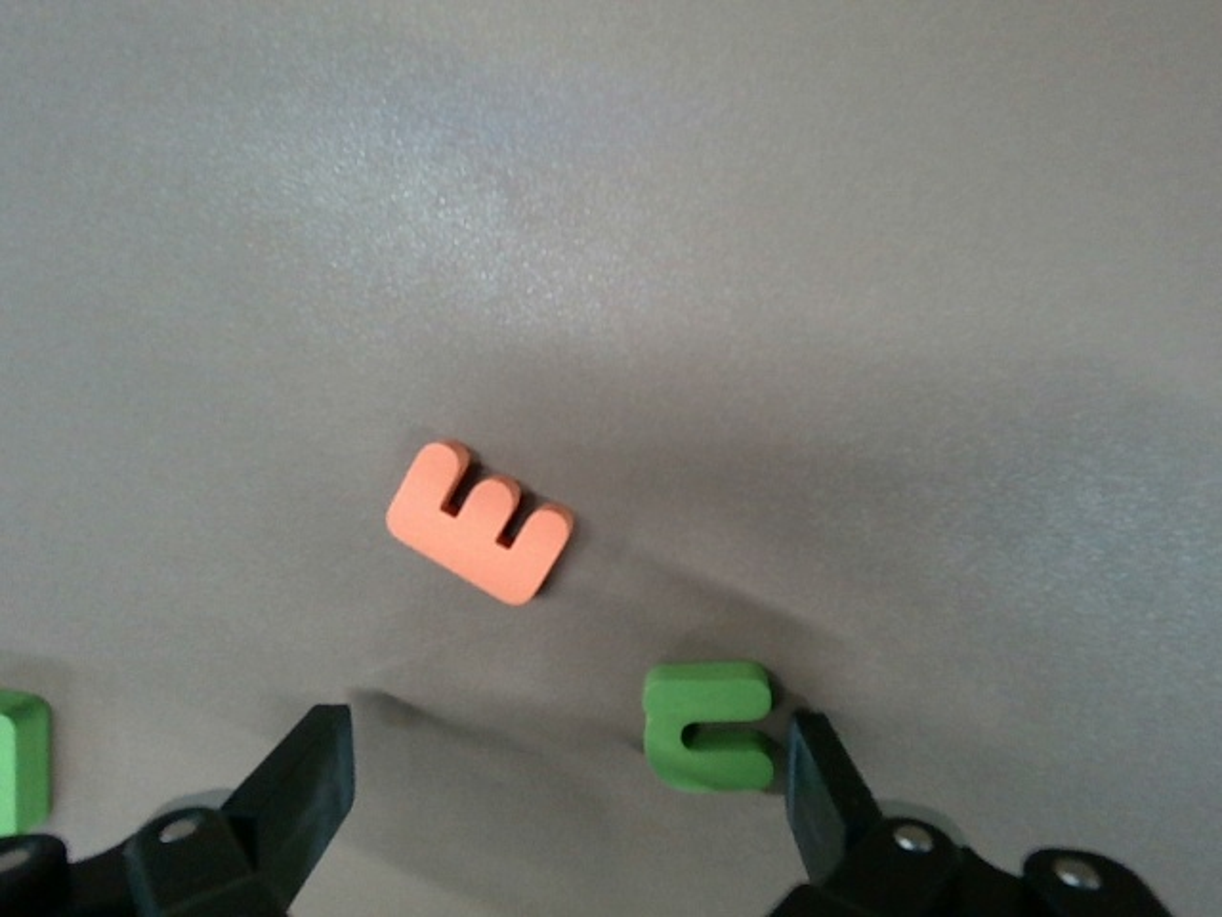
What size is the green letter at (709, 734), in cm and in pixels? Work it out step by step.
Real size ≈ 2.5 cm
Endpoints: (707, 661), (711, 791)
Apparent size = √((711 - 707)² + (791 - 661)²) = 130 px
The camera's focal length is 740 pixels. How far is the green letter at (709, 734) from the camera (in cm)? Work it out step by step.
Distance from the camera = focal length × real size / apparent size = 740 × 2.5 / 130 = 14.2 cm
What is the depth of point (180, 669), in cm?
15.5
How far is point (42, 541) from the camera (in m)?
0.153
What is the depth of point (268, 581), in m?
0.150
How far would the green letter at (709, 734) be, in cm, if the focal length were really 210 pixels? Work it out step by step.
Distance from the camera = focal length × real size / apparent size = 210 × 2.5 / 130 = 4.0 cm
